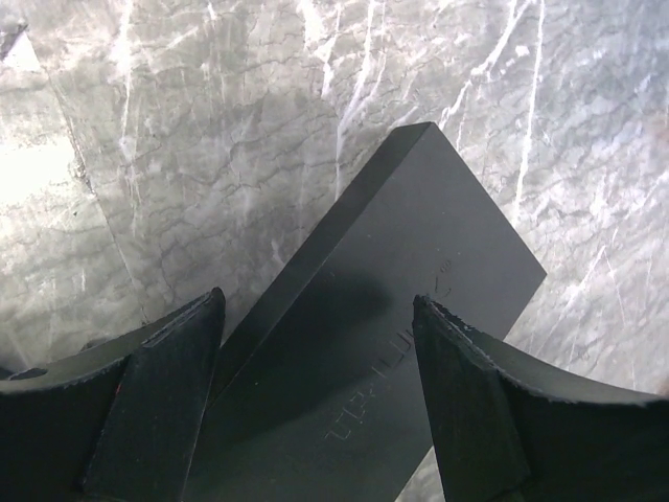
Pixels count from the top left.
> Between point (x=108, y=425) and the switch at (x=398, y=314), how far is it?
(1) 0.158 m
(2) 0.072 m
(3) 0.107 m
3
> What's the length of the vector from point (x=370, y=200) to point (x=213, y=267)?
(1) 0.029 m
(2) 0.062 m
2
> What is the Euclidean distance between point (x=254, y=450) and point (x=94, y=277)?
(1) 0.080 m
(2) 0.116 m
1
